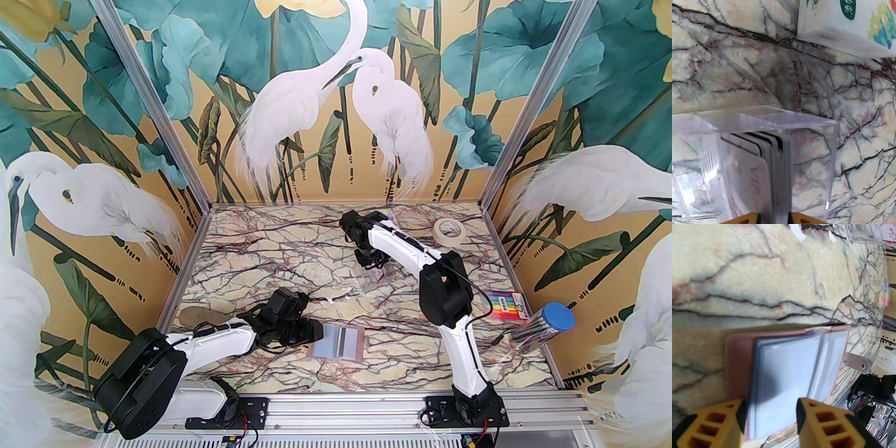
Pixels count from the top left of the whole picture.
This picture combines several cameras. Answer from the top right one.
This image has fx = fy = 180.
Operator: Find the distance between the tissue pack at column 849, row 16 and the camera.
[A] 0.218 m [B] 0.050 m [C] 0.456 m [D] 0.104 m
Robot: [D]
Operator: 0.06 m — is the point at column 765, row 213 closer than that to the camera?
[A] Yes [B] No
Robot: [B]
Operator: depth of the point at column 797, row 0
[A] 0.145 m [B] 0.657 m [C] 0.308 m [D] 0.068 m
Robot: [A]
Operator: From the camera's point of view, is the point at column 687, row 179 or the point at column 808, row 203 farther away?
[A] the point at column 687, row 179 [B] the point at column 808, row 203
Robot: [B]
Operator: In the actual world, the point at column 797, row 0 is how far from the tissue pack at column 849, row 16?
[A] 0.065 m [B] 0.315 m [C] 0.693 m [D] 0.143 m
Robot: [A]
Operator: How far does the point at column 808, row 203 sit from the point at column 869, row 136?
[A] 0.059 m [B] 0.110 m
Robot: [B]
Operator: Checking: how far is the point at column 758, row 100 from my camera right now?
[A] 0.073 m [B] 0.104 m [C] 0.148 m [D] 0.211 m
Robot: [C]
